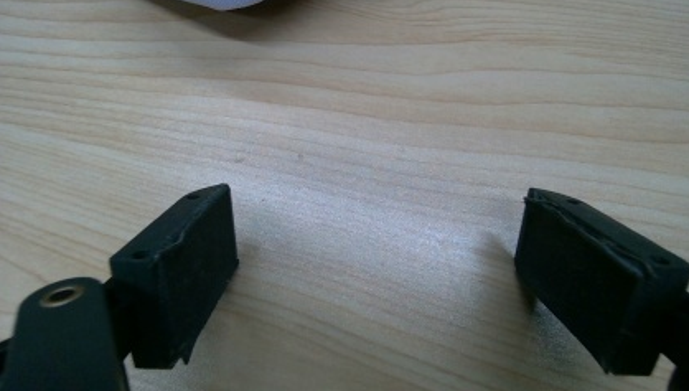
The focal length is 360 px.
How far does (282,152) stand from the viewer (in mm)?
117

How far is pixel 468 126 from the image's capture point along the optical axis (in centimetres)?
12.2

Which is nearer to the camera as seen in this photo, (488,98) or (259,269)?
(259,269)

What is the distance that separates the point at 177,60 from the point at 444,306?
12.8 cm

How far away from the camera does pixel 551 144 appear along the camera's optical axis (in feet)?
0.390

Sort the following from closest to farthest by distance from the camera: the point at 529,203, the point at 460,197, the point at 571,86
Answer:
the point at 529,203, the point at 460,197, the point at 571,86

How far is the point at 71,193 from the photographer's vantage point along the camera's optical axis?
0.362ft

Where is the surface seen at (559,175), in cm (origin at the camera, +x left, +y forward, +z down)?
(-6.8, 11.3, -0.6)

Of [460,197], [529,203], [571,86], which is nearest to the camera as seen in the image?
[529,203]

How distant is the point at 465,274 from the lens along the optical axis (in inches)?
3.89

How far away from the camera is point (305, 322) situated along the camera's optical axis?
0.093m

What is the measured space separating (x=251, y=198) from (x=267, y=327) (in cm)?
3.8

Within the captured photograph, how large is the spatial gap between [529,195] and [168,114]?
0.116 m

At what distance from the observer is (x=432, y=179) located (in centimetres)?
11.3

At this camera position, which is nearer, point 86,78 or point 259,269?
point 259,269

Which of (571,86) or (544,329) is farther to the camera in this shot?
(571,86)

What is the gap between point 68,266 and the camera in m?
0.100

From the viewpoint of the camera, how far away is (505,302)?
0.096 metres

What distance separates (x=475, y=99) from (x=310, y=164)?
64 mm

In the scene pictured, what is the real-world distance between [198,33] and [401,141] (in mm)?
93

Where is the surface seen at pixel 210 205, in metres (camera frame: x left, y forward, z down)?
(0.028, 0.076, 0.002)

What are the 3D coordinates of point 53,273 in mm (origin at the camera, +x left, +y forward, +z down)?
(81, 99, 22)

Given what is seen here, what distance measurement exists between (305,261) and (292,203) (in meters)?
0.019
